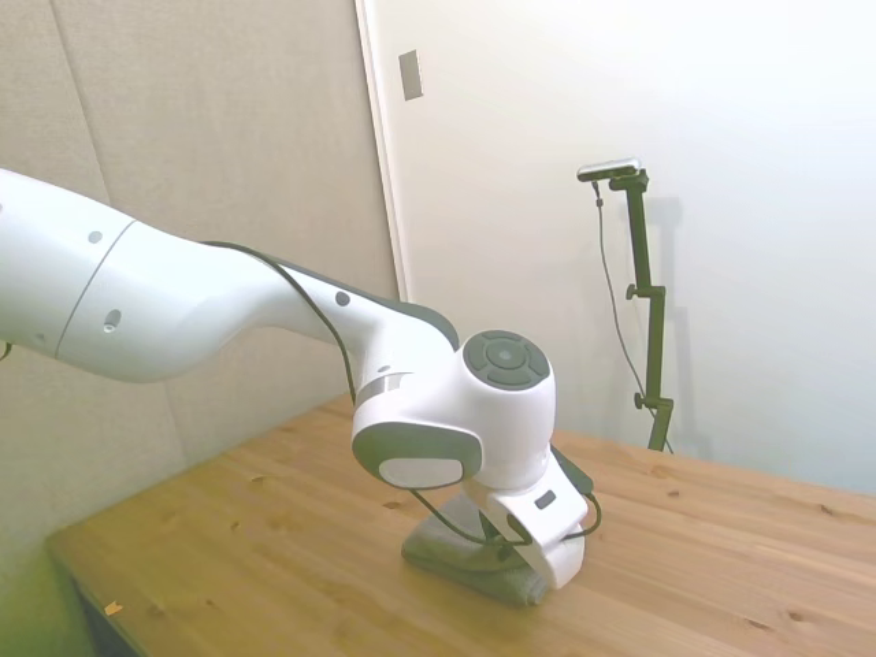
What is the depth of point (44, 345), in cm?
34.4
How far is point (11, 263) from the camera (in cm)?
31.6
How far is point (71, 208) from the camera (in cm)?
34.0
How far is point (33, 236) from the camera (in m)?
0.320
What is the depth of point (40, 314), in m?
0.327
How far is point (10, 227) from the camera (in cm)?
31.6
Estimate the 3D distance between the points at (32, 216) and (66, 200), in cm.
2.5
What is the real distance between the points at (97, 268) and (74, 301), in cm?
2.4
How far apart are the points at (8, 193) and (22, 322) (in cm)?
7.8
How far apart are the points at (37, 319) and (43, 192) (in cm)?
8.1
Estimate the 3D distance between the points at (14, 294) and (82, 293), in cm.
3.6
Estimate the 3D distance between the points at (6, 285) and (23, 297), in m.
0.011
